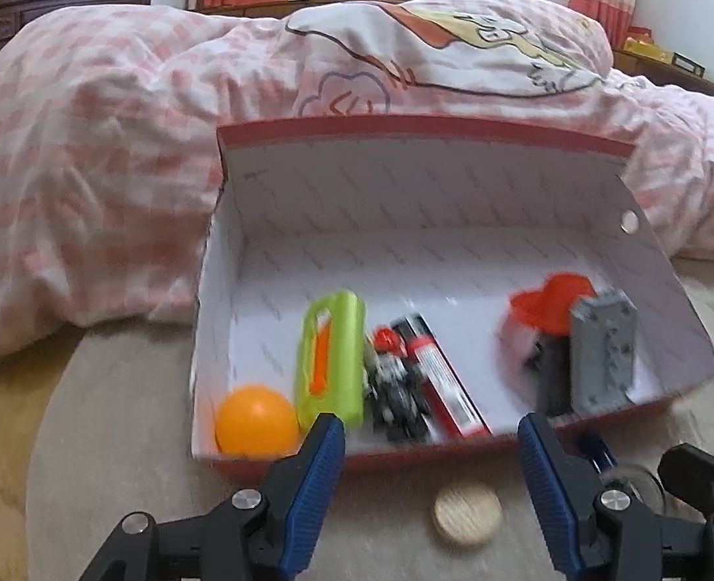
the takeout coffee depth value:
not in frame
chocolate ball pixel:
chocolate ball not visible
pixel of the grey block:
(x=607, y=352)
pixel of the wooden disc:
(x=467, y=515)
red stick (x, y):
(x=444, y=383)
camera depth of the orange ball:
164 millimeters
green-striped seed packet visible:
no
